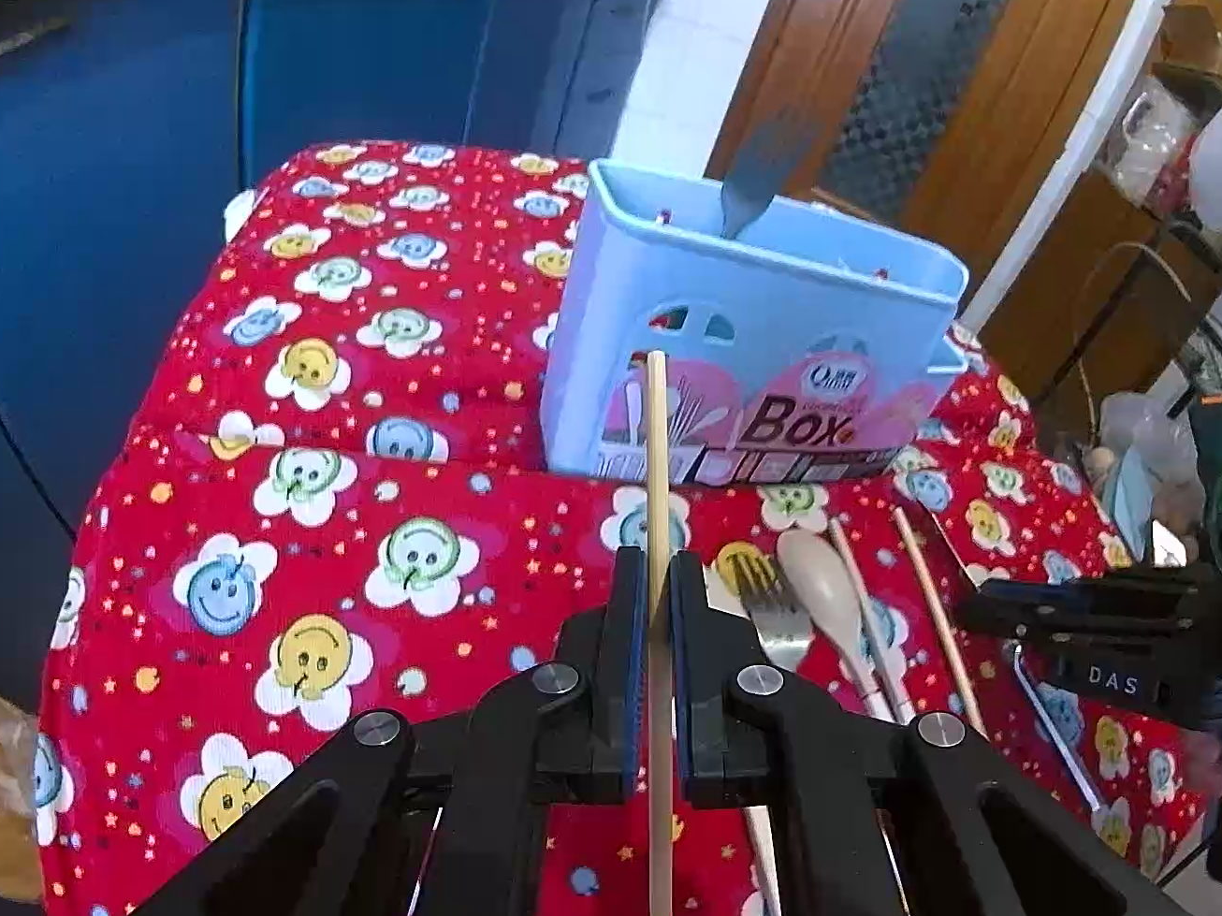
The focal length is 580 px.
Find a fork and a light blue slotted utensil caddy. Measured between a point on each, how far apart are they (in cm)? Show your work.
Fork: at (772, 152), depth ≈ 21.3 cm
Light blue slotted utensil caddy: at (804, 342), depth ≈ 20.6 cm
Gap across the image ≈ 8.0 cm
Depth gap = 21.3 − 20.6 = 0.7 cm
Distance = √(gap across the image² + depth gap²) = √(8.0² + 0.7²) = 8.0 cm
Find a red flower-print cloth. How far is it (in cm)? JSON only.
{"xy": [257, 528], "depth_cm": 16.6}
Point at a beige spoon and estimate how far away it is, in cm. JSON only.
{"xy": [814, 570], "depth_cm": 22.3}
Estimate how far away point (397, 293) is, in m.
0.28
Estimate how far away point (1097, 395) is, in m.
0.76
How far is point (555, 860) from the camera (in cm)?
12.8
